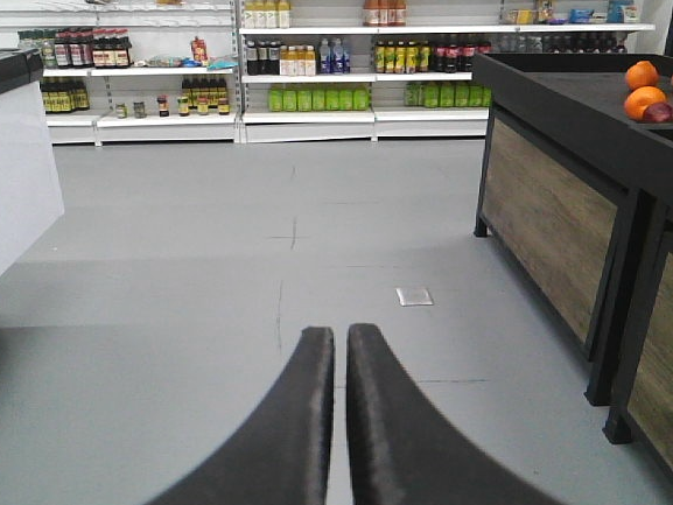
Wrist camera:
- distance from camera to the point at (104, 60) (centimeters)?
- 372.6 cm.
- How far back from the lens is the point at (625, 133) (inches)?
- 45.6 in.
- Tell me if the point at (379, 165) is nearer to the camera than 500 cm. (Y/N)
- Y.
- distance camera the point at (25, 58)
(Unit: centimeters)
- 159.9 cm.
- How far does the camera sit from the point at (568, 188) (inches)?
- 62.3 in.
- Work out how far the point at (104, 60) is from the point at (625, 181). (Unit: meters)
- 3.447 m.
